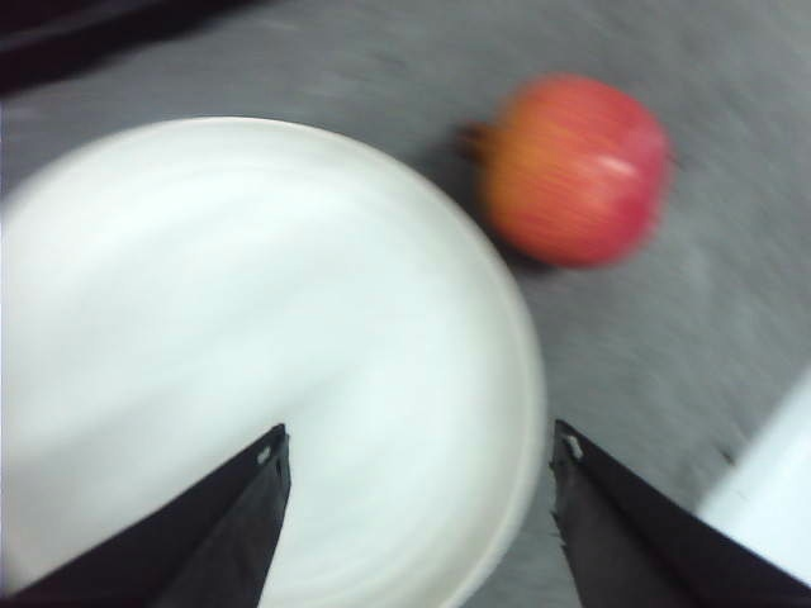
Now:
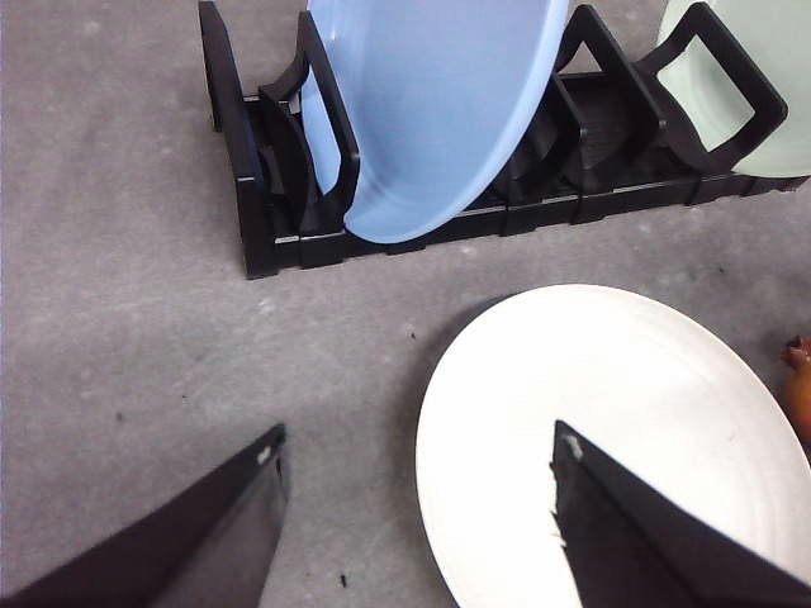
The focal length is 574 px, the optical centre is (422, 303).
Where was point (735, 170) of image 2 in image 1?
out of view
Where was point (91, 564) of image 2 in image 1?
on the gripper
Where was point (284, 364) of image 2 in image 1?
out of view
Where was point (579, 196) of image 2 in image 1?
out of view
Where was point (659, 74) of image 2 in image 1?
out of view
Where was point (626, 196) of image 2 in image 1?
out of view
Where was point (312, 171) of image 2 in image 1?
out of view
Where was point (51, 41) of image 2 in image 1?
out of view
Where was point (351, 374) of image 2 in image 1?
out of view
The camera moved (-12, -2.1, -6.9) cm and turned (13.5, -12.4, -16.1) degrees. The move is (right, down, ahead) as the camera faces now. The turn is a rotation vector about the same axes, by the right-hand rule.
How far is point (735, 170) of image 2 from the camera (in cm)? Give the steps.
Match in image 1: out of view, so can't triangulate
Estimated depth ≈ 39.0 cm
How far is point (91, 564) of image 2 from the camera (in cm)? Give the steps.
Match in image 1: it moves with the camera, so can't triangulate
Estimated depth ≈ 7.4 cm
